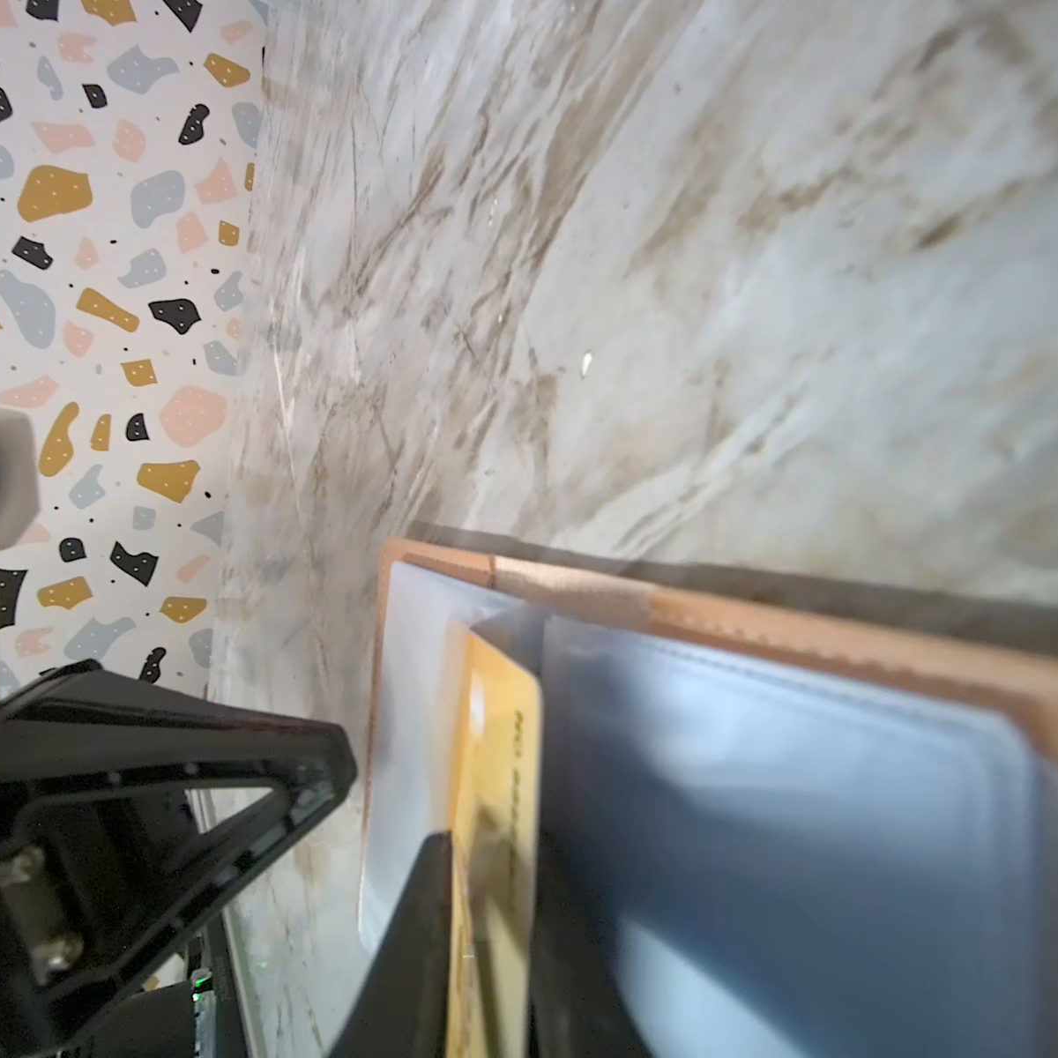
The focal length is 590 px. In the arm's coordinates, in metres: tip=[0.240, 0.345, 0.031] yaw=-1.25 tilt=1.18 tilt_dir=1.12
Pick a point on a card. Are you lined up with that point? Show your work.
Card: at (496, 761)
Spot straight below the gripper: (571, 850)
Error right in the picture: about 0.006 m, ignoring height (the point only appears left of the landing spot because of the viewpoint)
Error up in the picture: about 0.016 m
Picture right, in the arm's axes = (cos(yaw), sin(yaw)) = (cos(-1.25), sin(-1.25)) = (0.315, -0.949)
Picture up, in the arm's axes = (-sin(yaw), cos(yaw)) = (0.949, 0.315)
Move = error right * picture right + error up * picture up = 0.006 * (0.315, -0.949) + 0.016 * (0.949, 0.315) = (0.017, -0.001) m
Goal = tip + move = (0.240, 0.345) + (0.017, -0.001) = (0.257, 0.344) m
Distance to move = sqrt(0.017^2 + (-0.001)^2) = 0.017 m
Lined up (within 0.02 m)? 0.017 < 0.02, so yes
